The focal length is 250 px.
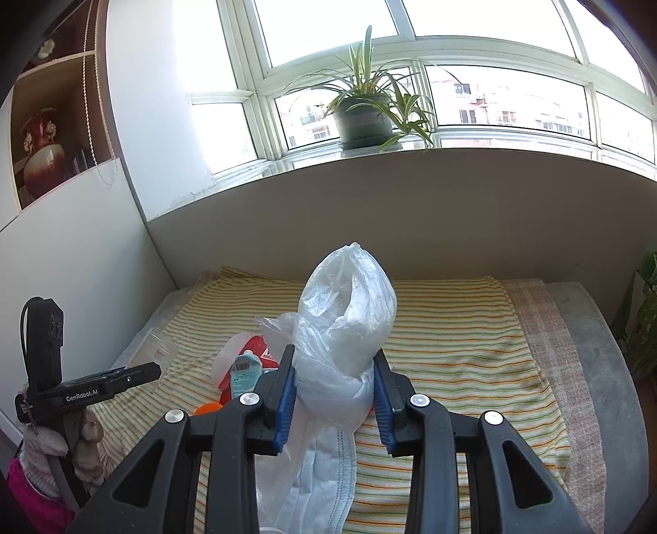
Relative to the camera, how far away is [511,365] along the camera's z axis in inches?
7.52

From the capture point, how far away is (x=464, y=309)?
27.5 centimetres

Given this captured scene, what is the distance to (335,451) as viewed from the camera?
6.29 inches

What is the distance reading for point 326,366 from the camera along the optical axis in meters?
0.10

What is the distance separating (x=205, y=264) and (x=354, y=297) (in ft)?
1.65

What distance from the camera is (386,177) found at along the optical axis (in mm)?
308

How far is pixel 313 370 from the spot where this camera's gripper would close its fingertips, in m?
0.03

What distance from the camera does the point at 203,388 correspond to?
0.26m

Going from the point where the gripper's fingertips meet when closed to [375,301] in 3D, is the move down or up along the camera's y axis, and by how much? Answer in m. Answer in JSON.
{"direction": "up", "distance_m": 0.029}

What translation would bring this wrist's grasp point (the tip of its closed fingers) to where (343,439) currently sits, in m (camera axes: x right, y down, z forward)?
(0.008, 0.078, 0.034)

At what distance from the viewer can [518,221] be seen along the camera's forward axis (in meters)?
0.27

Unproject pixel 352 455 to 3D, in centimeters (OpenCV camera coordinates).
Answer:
(1.6, 12.4, 15.5)

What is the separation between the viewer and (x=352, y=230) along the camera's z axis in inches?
14.31

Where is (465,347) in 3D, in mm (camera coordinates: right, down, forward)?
(137, 63, 228)

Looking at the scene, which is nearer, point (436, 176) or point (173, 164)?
point (436, 176)

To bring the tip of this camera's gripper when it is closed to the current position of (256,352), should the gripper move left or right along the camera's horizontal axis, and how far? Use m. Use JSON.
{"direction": "left", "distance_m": 0.083}

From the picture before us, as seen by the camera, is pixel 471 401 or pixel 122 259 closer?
pixel 471 401

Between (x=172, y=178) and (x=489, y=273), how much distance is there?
783 mm

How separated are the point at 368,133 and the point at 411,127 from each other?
0.669ft

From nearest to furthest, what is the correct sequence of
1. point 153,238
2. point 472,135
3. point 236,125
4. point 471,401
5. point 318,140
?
1. point 471,401
2. point 153,238
3. point 472,135
4. point 236,125
5. point 318,140

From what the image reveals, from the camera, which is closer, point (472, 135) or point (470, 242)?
point (470, 242)

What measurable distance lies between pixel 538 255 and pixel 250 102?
1.20 metres

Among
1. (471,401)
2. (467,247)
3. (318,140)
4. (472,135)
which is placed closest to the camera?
(471,401)

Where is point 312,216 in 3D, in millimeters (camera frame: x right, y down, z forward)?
(-27, -105, 373)

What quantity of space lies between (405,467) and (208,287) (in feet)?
1.56

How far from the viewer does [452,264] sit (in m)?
0.34

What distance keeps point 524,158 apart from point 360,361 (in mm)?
337
